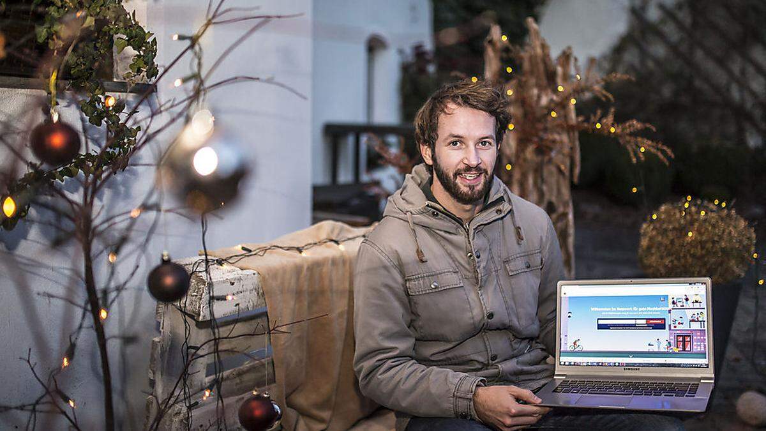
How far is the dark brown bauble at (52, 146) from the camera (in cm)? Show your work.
Edges: (29, 143), (81, 143)
Real size: about 10.9 cm
Size in pixels = 81 - 29 = 52 px
Focal length: about 830 px
Distance = focal length * real size / size in pixels = 830 * 10.9 / 52 = 174.0 cm
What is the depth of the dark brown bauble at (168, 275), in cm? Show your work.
Edges: (182, 265), (155, 300)
Real size: about 10.3 cm
Size in pixels = sqrt((182 - 155)^2 + (300 - 265)^2) = 44 px
Distance = focal length * real size / size in pixels = 830 * 10.3 / 44 = 194.3 cm
